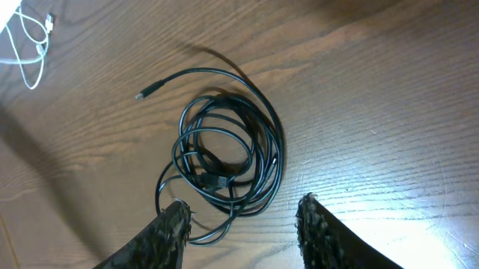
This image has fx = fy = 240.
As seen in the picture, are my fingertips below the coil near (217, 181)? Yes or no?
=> Yes.
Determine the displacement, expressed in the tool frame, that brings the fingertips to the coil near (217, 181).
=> It's 2.5 centimetres to the left, 10.2 centimetres down and 16.7 centimetres forward in the gripper's frame.
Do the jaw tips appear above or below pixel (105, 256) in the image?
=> The jaw tips appear above pixel (105, 256) in the image.
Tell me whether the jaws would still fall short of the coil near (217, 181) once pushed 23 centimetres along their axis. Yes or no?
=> no
